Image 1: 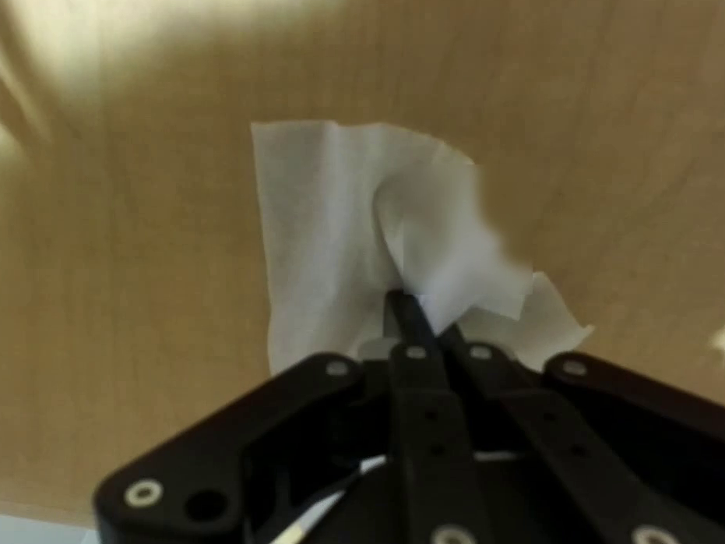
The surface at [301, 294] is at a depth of 0.174 m.
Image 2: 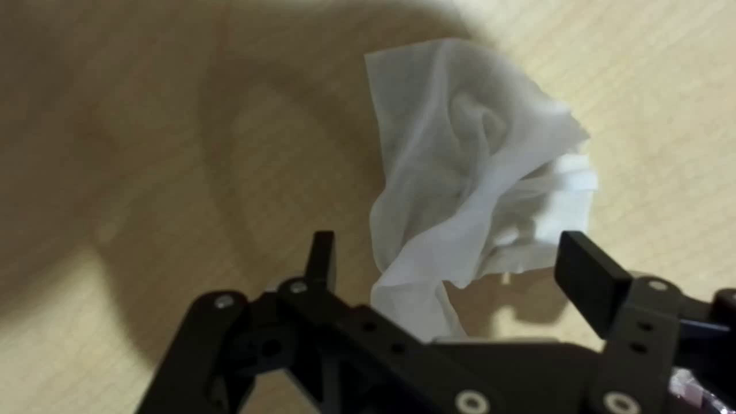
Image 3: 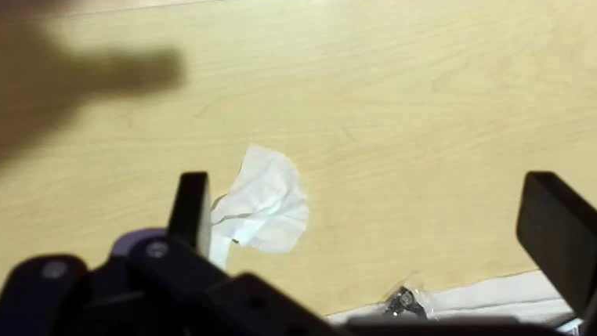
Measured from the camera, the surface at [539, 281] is 0.763 m away.
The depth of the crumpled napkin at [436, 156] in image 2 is 0.183 m.
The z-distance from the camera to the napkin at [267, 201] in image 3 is 0.607 m.
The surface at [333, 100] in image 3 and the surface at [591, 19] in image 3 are 0.284 m apart.
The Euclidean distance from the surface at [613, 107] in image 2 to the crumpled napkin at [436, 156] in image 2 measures 0.080 m.
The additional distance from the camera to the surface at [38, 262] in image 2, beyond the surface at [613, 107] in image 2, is 0.029 m.
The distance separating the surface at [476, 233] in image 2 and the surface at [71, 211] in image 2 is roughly 0.191 m.
